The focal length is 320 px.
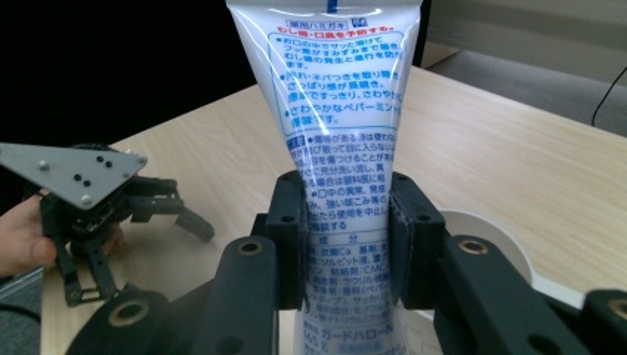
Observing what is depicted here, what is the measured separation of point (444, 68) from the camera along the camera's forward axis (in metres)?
1.96

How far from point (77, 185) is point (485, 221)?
0.907 ft

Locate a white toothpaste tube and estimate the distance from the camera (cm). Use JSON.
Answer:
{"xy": [336, 111], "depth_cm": 8.2}

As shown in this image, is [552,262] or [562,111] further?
[562,111]

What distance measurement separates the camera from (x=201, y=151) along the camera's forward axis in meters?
0.47

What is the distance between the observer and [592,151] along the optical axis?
0.36 m

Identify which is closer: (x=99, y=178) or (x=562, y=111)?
(x=99, y=178)

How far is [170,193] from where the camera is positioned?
0.33 m

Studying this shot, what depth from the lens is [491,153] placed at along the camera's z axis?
0.38 m

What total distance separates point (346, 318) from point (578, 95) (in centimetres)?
169.2

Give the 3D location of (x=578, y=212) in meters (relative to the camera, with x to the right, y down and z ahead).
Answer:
(0.253, 0.032, 0.302)

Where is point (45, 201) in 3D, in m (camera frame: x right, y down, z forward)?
(-0.209, 0.019, 0.249)

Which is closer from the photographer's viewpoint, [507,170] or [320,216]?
[320,216]

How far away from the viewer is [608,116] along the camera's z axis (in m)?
1.27

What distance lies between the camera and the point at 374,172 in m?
0.08

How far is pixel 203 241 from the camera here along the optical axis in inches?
13.28

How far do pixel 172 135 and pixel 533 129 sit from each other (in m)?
0.52

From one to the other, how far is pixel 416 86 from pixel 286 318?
0.42m
